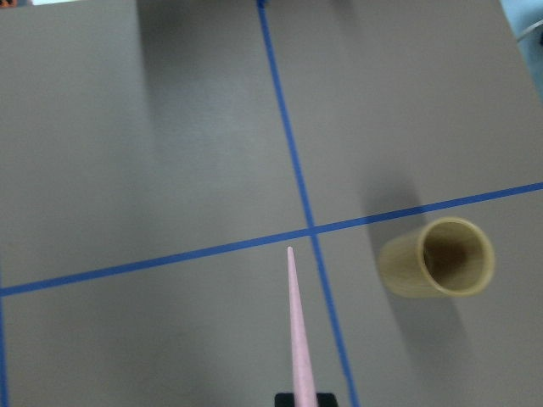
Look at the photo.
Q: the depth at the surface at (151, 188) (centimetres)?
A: I'd say 51.7 centimetres.
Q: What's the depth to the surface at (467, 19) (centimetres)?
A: Depth: 61.9 centimetres.
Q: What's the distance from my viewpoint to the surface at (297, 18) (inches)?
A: It's roughly 23.4 inches from the lens.
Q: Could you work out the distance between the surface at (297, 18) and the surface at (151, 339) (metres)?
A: 0.497 metres or so.
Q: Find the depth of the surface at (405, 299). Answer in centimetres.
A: Approximately 51.0 centimetres.
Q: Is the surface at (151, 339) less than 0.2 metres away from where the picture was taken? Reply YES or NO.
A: NO
